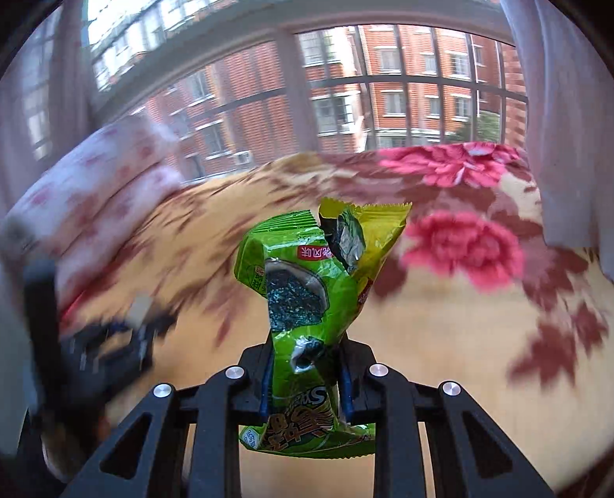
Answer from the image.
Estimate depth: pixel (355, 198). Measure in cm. ~44.6 centimetres
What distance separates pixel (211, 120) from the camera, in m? ~0.740 metres
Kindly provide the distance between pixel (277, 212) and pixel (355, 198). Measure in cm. ~14.9 centimetres
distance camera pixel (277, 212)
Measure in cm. ~45.2 centimetres
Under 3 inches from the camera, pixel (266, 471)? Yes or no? No
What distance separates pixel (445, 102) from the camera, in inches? ~21.1 inches
